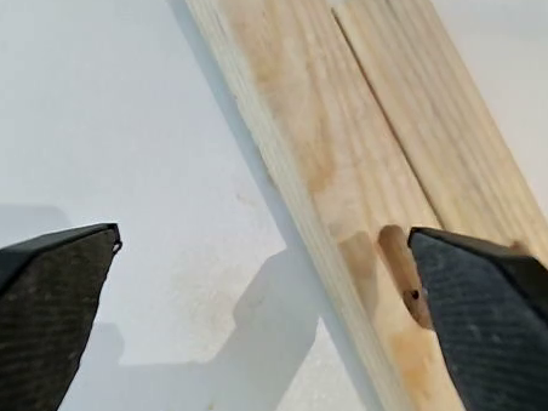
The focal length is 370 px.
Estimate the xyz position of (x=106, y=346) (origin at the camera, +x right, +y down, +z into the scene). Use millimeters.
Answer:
(-48, 40, 101)

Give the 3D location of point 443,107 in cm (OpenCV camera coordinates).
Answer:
(5.4, -3.1, 12.2)

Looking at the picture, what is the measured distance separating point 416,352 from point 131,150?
103 mm

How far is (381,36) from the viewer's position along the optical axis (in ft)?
0.40

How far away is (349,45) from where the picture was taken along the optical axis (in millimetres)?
119

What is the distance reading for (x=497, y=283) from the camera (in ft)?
0.21

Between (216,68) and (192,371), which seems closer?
(192,371)

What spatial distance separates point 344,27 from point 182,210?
0.252ft

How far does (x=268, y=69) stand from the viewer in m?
0.11

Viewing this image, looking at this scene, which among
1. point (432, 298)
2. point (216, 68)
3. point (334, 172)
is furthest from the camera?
point (216, 68)

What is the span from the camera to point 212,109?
0.12 metres

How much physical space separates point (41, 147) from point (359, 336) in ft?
0.36

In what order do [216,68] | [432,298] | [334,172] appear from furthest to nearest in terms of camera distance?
[216,68] → [334,172] → [432,298]

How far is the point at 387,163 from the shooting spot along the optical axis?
112 mm

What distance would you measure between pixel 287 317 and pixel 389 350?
33 mm

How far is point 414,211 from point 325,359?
0.06m

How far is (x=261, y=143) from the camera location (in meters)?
0.12

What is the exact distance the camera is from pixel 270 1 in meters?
0.11

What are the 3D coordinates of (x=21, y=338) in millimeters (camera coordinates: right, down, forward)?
(-42, 22, 59)

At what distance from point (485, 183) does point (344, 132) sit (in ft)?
0.16

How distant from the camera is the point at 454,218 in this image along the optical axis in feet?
0.37
